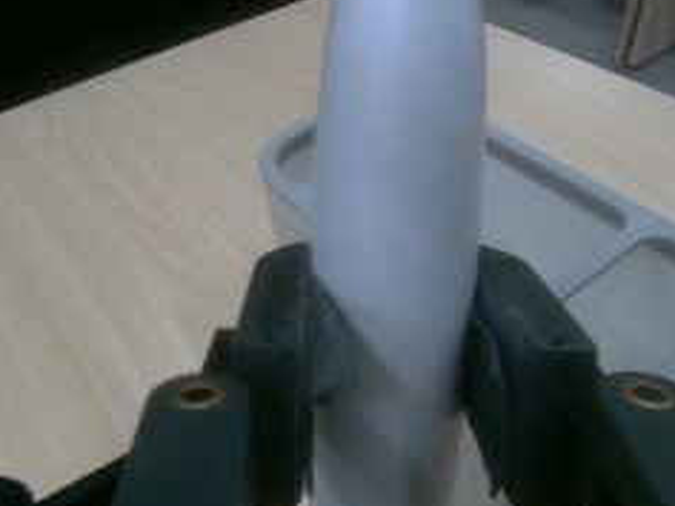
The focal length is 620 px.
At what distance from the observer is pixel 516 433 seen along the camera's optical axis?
0.253 feet

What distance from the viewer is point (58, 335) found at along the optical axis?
1.019ft

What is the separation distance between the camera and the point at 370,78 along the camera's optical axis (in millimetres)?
84

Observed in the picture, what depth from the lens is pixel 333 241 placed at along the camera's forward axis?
0.090 m

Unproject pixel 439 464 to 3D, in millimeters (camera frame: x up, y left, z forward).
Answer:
(-33, -16, 96)

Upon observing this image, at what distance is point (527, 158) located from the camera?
0.209 meters

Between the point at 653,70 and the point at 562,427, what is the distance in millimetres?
2031

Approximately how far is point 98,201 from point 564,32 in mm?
1972

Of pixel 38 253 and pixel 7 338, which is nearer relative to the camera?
pixel 7 338

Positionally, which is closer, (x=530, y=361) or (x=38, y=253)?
(x=530, y=361)

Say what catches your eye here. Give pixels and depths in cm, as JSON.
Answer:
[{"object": "toothbrush", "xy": [393, 238], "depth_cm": 8.6}, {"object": "container", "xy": [639, 281], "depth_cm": 18.6}]

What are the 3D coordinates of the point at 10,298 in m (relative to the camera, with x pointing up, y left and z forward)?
(-0.025, 0.178, 0.332)

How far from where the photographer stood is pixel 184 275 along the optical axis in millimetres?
334

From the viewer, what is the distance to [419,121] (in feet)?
0.274

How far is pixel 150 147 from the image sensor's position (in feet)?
1.384

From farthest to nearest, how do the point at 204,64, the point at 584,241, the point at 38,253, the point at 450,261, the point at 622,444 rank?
the point at 204,64
the point at 38,253
the point at 584,241
the point at 450,261
the point at 622,444

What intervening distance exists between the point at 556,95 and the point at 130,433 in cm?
34.5

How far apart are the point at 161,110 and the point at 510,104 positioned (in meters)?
0.250
